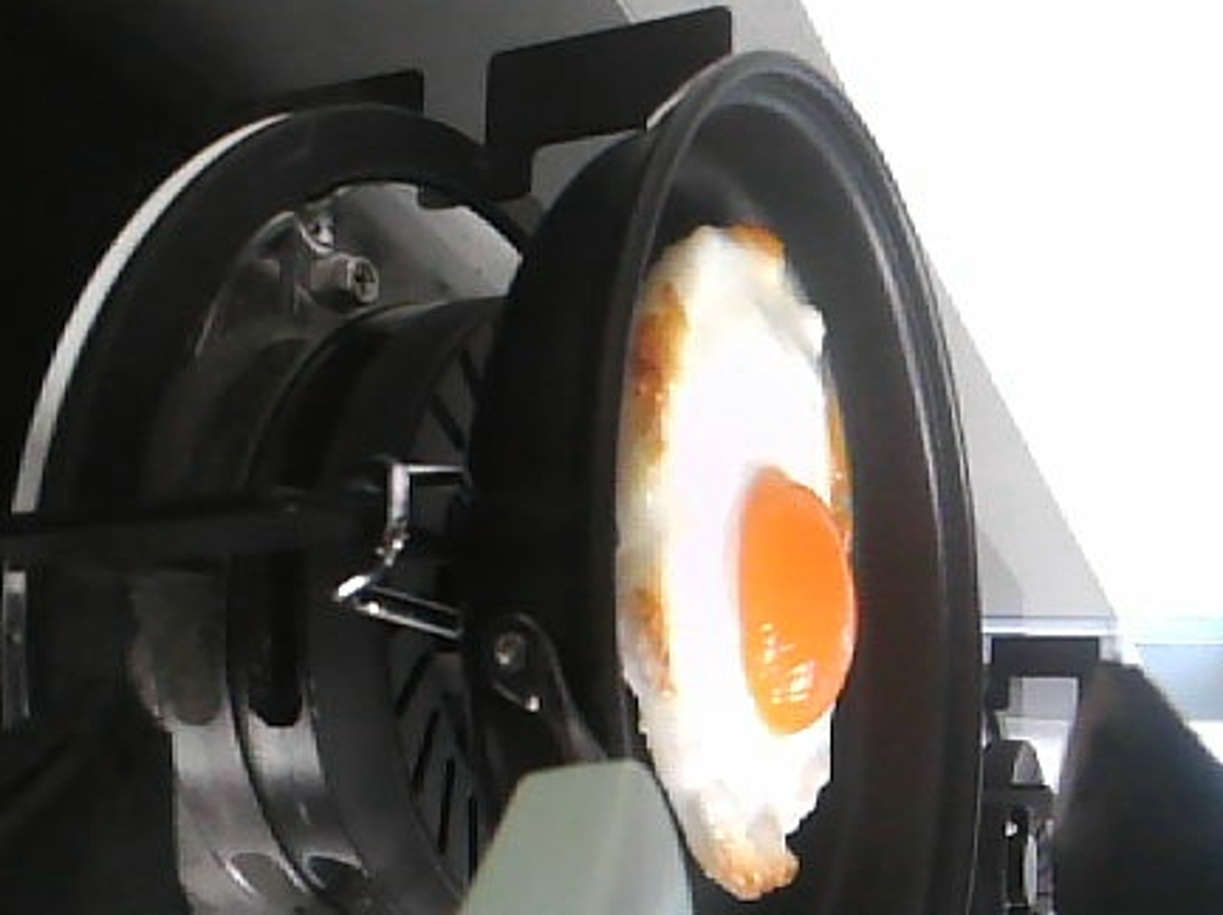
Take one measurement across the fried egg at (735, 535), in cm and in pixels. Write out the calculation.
True size ≈ 10.8 cm
Endpoints: (735, 230), (735, 893)
Size in the image = 893 − 230 = 663 px
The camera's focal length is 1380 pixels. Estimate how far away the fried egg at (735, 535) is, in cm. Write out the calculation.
Depth = focal length × true size ÷ size in the image = 1380 × 10.8 ÷ 663 = 22.5 cm
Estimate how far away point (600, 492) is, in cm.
15.5
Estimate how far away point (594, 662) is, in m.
0.151
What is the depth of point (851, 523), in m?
0.282
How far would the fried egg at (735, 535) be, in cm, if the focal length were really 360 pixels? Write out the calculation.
Depth = focal length × true size ÷ size in the image = 360 × 10.8 ÷ 663 = 5.9 cm
